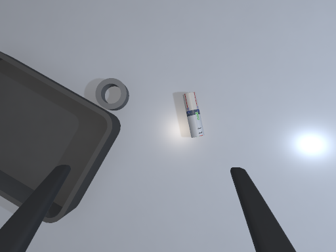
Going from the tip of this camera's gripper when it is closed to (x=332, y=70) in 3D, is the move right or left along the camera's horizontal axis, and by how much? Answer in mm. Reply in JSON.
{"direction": "right", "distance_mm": 278}

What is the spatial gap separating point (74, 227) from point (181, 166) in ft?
0.658

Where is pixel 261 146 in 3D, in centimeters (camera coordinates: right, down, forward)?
(15.1, 3.3, 34.1)

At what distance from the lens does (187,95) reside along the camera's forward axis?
32.8 centimetres

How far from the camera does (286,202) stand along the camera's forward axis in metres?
0.336

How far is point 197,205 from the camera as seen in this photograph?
34.0 centimetres

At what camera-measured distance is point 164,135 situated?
0.347 metres

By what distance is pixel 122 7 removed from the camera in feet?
1.176

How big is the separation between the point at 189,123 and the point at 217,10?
0.197m

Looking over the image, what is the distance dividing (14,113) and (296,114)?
46.5 centimetres

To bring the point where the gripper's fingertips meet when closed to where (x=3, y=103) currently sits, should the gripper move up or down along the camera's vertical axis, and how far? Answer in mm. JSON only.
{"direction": "up", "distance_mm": 59}

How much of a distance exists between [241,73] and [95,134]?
0.260 metres

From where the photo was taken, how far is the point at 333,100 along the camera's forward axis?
1.118 ft

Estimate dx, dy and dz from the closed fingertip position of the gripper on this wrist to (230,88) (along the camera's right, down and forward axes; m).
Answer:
(0.111, -0.084, 0.237)

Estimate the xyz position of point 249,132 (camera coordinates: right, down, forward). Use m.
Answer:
(0.132, 0.011, 0.343)

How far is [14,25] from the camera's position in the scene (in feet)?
1.191

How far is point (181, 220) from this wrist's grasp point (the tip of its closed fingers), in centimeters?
26.5

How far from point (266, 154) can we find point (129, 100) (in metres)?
0.239

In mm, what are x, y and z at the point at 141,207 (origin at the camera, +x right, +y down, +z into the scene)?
(-43, 132, 343)

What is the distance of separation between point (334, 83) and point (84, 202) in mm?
452

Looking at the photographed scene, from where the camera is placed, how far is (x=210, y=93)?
34.7 centimetres

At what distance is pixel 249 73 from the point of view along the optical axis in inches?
13.65
